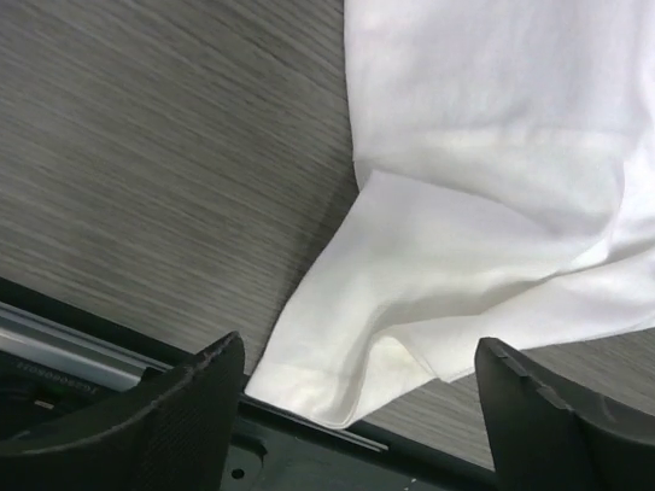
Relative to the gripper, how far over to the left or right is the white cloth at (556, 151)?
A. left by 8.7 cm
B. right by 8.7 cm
B.
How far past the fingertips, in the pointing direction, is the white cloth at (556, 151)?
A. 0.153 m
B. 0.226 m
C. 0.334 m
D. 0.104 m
D.
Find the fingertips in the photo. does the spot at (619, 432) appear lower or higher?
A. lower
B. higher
A.
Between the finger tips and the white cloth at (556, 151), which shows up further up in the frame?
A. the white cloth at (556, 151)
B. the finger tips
A.
